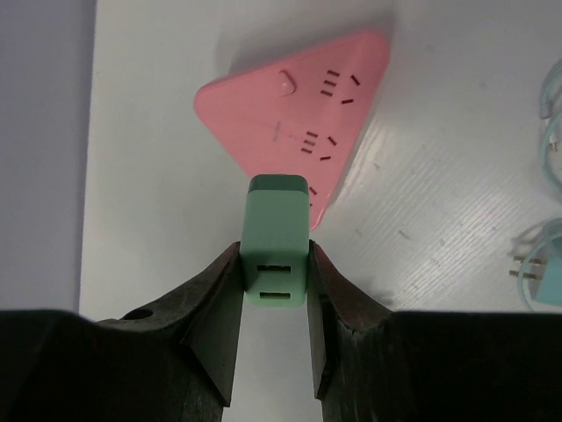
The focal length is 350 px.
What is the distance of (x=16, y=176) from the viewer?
1.091ft

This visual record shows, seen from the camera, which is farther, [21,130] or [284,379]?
[284,379]

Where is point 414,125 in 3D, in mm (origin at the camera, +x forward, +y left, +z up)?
(240, -88, 59)

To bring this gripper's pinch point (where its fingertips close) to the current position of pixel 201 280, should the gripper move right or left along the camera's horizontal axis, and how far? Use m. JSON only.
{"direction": "left", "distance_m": 0.020}

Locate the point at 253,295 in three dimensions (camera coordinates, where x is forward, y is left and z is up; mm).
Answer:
(111, 11, -28)

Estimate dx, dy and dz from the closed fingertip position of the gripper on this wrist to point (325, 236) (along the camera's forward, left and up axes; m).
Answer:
(0.161, -0.039, -0.006)

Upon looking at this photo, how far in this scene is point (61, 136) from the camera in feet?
1.166

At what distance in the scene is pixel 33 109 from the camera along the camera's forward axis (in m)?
0.310

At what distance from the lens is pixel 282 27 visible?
0.247m

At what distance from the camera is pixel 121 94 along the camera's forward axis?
0.333 m

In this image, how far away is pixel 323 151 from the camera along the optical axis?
24.1 cm

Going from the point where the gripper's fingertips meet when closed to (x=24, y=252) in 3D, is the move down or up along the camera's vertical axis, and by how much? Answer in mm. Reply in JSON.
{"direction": "down", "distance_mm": 32}

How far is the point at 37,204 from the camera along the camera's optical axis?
1.236ft

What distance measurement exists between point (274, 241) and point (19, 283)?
1.455 feet

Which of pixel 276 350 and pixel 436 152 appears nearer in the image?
pixel 436 152

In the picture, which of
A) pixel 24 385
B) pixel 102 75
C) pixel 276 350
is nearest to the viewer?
pixel 24 385

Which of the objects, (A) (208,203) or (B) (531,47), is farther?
(A) (208,203)

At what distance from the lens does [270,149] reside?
0.251 m

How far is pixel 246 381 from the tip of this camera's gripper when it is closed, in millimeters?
61

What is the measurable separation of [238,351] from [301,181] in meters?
0.082

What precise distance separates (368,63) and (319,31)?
54 millimetres

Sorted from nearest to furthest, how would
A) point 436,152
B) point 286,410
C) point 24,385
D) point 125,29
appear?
point 24,385 < point 436,152 < point 125,29 < point 286,410

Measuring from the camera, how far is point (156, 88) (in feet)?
1.027

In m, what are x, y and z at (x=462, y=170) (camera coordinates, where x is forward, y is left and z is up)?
(0.240, -0.122, 0.027)

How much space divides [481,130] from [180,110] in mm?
245

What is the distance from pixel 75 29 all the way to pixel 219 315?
0.339 metres

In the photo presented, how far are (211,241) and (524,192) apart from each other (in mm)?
285
